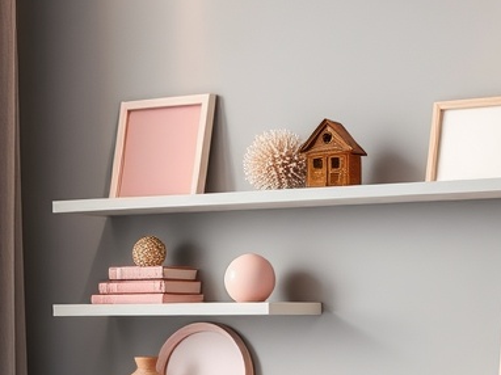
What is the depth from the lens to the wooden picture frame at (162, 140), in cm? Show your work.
Edge pixels: (115, 145), (211, 145)
Real size parallel to the image plane ≈ 22.2 cm
Size in the image = 211 - 115 = 96 px
Focal length ≈ 1370 px
Depth = focal length · real size / size in the image = 1370 · 22.2 / 96 = 316.8 cm
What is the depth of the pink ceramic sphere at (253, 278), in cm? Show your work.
Edge pixels: (223, 278), (275, 278)
Real size parallel to the image plane ≈ 11.2 cm
Size in the image = 275 - 223 = 52 px
Depth = focal length · real size / size in the image = 1370 · 11.2 / 52 = 295.1 cm
